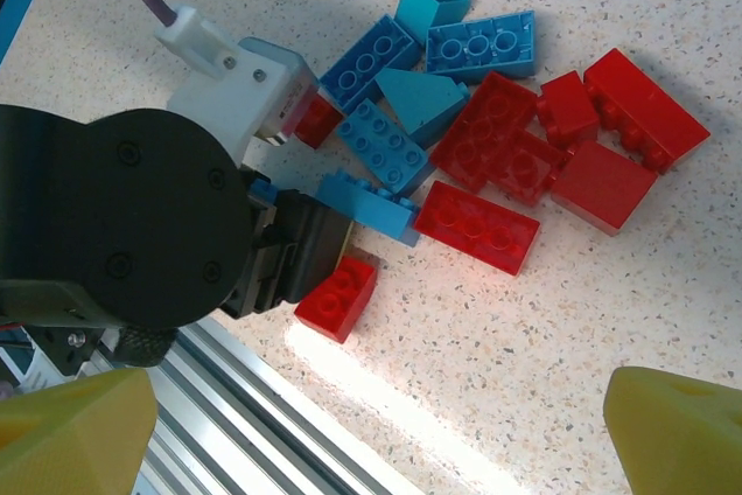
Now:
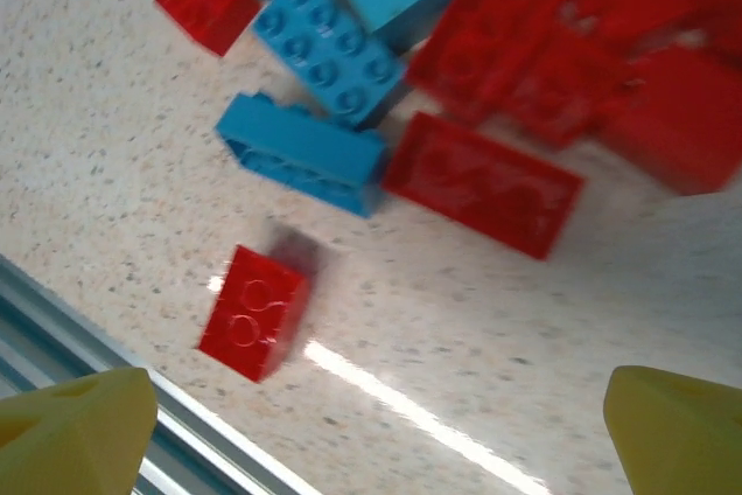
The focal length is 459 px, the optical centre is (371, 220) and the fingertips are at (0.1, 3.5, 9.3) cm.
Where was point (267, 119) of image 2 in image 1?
[343, 188]
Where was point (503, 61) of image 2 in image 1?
[490, 151]
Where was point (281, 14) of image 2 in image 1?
[354, 124]
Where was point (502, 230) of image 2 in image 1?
[489, 256]
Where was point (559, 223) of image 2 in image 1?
[527, 253]
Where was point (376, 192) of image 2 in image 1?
[411, 235]
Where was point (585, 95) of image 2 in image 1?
[541, 171]
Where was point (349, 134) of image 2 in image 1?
[392, 202]
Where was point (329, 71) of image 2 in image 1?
[382, 158]
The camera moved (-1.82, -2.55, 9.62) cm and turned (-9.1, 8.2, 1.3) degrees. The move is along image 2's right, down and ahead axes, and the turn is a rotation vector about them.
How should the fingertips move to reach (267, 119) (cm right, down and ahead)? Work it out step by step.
Match in image 1: (343, 188)
Lens distortion: small
Corrected for the turn = (343, 188) rotated by (9.1, -8.2, -1.3) degrees = (273, 113)
Shift in x = 273 − 267 = 6 px, too small to triangulate
Estimated depth ≈ 17.2 cm
Right of the camera = (x − centre x) × depth / focal length = (267 − 371) × 17.2 / 459 = -3.9 cm
Down from the camera = (y − centre y) × depth / focal length = (119 − 220) × 17.2 / 459 = -3.8 cm
Offset = (right, down, depth) − fingertips = (-3.9, -3.8, 17.2) − (0.1, 3.5, 9.3) = (-4.0, -7.3, 7.9) cm
Between the fingers? no
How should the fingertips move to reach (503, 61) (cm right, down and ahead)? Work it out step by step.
Match in image 1: (490, 151)
Lens distortion: small
Corrected for the turn = (490, 151) rotated by (9.1, -8.2, -1.3) degrees = (423, 75)
Shift in x = 423 − 503 = -80 px
Pixels from centre = 423 − 371 = 52 px
Depth = (focal length × move right − pixels from centre × move ahead) / shift = (459 × (-1.82) − 52 × 9.62) / (-80) = (-835.38 − 500.24) / (-80) = -1335.62 / (-80) = 16.7 cm
Right of the camera = (x − centre x) × depth / focal length = (503 − 371) × 16.7 / 459 = 4.8 cm
Down from the camera = (y − centre y) × depth / focal length = (61 − 220) × 16.7 / 459 = -5.8 cm
Offset = (right, down, depth) − fingertips = (4.8, -5.8, 16.7) − (0.1, 3.5, 9.3) = (4.7, -9.3, 7.4) cm
Between the fingers? no
